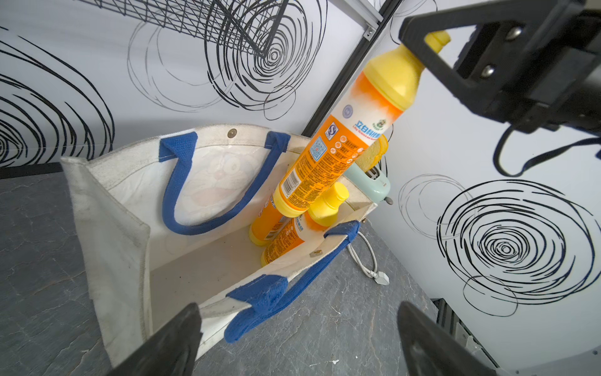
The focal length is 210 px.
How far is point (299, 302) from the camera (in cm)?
42.7
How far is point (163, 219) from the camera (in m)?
0.261
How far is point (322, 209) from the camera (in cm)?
30.7
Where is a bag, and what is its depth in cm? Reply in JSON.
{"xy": [203, 175], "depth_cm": 28.7}
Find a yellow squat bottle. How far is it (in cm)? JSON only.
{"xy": [380, 94], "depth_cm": 17.5}
